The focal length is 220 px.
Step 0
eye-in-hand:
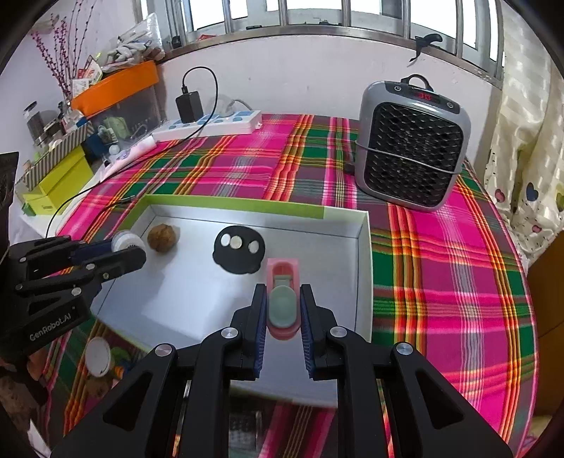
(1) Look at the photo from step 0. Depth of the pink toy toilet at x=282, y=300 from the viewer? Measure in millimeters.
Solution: Measured from the camera, the pink toy toilet at x=282, y=300 is 108mm away.
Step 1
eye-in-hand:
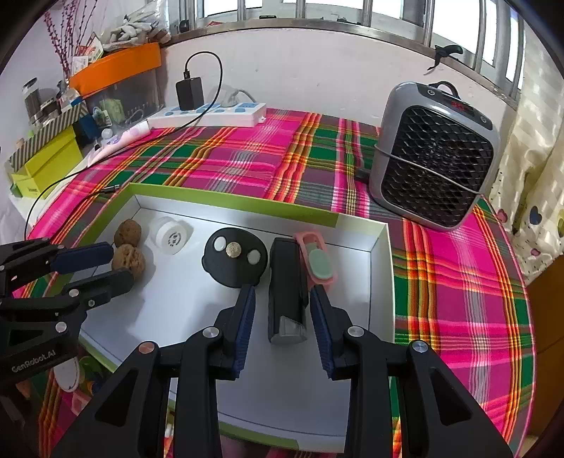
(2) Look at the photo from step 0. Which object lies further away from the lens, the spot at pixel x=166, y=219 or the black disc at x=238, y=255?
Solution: Between the spot at pixel x=166, y=219 and the black disc at x=238, y=255, the object deeper in the scene is the spot at pixel x=166, y=219.
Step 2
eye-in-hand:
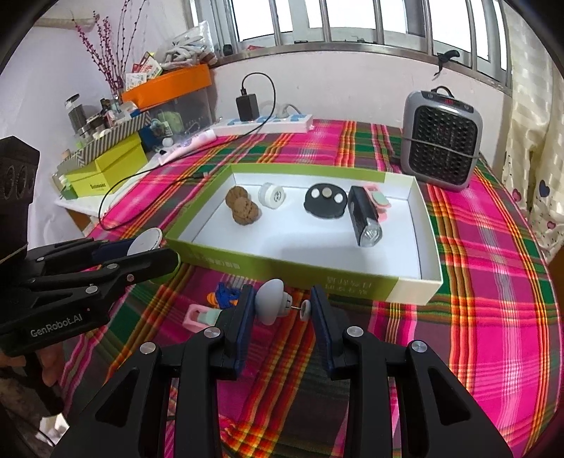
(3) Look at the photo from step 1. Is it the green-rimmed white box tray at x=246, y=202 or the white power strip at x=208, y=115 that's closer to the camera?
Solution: Between the green-rimmed white box tray at x=246, y=202 and the white power strip at x=208, y=115, the one more in the foreground is the green-rimmed white box tray.
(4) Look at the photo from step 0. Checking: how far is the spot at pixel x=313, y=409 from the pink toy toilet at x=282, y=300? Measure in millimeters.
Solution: The estimated distance from the pink toy toilet at x=282, y=300 to the spot at pixel x=313, y=409 is 84mm.
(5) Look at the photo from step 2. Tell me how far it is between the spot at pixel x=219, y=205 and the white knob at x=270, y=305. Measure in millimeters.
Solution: Taking depth into account, the spot at pixel x=219, y=205 and the white knob at x=270, y=305 are 196mm apart.
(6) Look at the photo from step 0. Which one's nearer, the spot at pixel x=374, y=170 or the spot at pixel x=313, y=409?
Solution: The spot at pixel x=374, y=170 and the spot at pixel x=313, y=409 differ in depth, and the closer of them is the spot at pixel x=313, y=409.
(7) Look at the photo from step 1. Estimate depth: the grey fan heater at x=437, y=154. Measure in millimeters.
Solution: The z-distance from the camera to the grey fan heater at x=437, y=154 is 135mm.
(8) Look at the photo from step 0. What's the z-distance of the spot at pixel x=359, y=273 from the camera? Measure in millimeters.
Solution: Seen from the camera, the spot at pixel x=359, y=273 lies at a depth of 171mm.
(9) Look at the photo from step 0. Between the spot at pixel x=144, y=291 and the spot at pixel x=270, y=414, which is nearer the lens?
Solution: Between the spot at pixel x=270, y=414 and the spot at pixel x=144, y=291, the one that comes first in depth is the spot at pixel x=270, y=414.
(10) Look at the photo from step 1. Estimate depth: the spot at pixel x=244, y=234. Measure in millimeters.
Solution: The image puts the spot at pixel x=244, y=234 at a depth of 147mm.
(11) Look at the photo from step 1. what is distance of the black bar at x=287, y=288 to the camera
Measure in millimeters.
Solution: The image puts the black bar at x=287, y=288 at a depth of 121mm.
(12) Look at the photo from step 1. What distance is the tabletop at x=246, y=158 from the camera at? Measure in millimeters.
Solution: The z-distance from the camera to the tabletop at x=246, y=158 is 259mm.
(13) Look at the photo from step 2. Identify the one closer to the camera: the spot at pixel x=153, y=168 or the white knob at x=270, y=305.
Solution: Comparing how far the spot at pixel x=153, y=168 and the white knob at x=270, y=305 are from the camera, the nearer is the white knob at x=270, y=305.
